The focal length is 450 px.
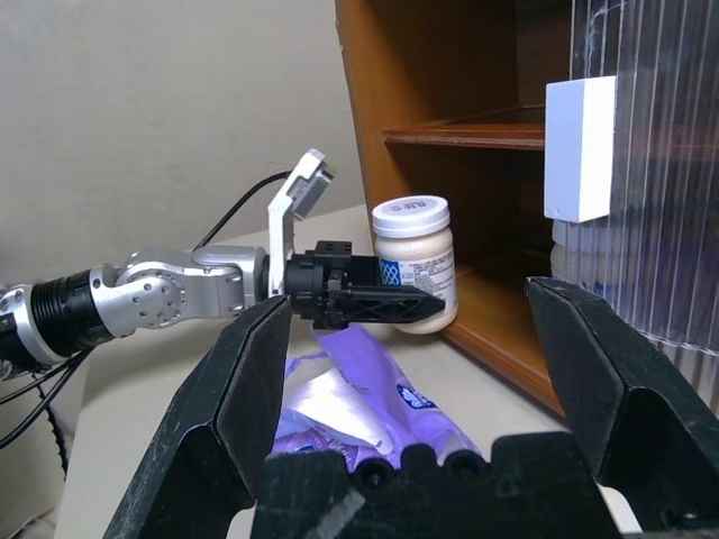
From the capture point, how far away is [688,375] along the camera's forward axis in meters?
0.18

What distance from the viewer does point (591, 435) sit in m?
0.08

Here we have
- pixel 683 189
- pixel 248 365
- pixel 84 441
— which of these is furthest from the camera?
pixel 84 441

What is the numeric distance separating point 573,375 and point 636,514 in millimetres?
24

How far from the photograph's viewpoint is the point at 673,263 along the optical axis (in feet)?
0.59

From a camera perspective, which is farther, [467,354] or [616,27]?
[467,354]

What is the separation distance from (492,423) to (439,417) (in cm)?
7.1

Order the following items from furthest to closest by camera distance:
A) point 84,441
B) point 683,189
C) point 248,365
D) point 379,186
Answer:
point 379,186
point 84,441
point 683,189
point 248,365

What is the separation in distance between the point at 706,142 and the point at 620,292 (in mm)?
72

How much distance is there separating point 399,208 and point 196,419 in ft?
0.83

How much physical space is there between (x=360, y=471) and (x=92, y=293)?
0.969 feet

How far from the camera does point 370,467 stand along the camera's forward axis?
2.41 inches

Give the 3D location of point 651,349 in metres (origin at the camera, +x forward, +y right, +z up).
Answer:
(0.073, 0.049, -0.013)

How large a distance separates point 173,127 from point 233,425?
93.7 cm

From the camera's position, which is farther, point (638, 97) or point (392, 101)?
point (392, 101)

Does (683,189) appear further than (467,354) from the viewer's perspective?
No

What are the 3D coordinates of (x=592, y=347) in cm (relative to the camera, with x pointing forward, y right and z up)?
(7.6, 4.1, -1.3)

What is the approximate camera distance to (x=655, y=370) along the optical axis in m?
0.07

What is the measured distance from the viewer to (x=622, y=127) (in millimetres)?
179

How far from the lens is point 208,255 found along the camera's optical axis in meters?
0.31

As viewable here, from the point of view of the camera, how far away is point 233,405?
7.2cm

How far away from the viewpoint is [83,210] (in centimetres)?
88.2

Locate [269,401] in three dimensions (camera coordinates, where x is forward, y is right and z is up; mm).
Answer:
(89, -17, -27)
